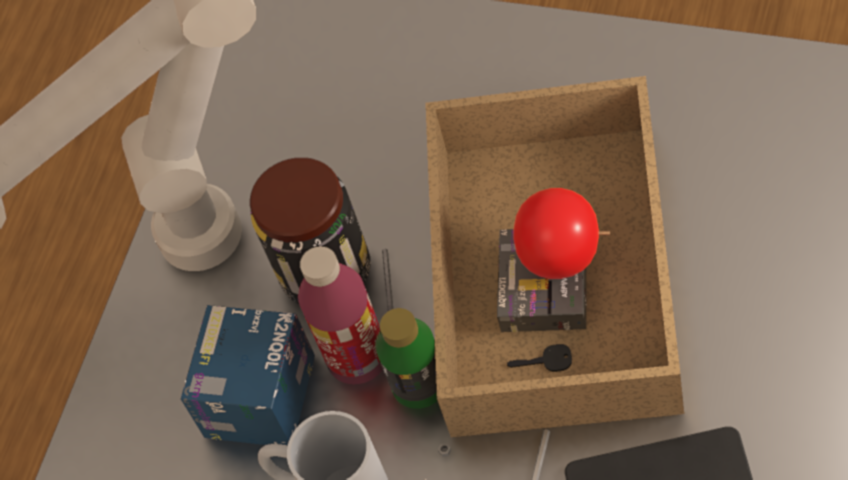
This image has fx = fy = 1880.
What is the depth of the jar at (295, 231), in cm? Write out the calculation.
Physical size ≈ 8.5 cm
Edges: (261, 244), (353, 210)
Apparent size = √((353 − 261)² + (244 − 210)²) = 98 px
Distance = focal length × physical size / apparent size = 1880 × 8.5 / 98 = 163.1 cm
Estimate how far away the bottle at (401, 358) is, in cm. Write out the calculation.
Physical size ≈ 4.7 cm
Edges: (379, 359), (435, 357)
Apparent size = √((435 − 379)² + (359 − 357)²) = 56 px
Distance = focal length × physical size / apparent size = 1880 × 4.7 / 56 = 157.8 cm
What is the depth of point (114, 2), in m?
2.887
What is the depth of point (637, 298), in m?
1.654
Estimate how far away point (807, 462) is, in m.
1.554
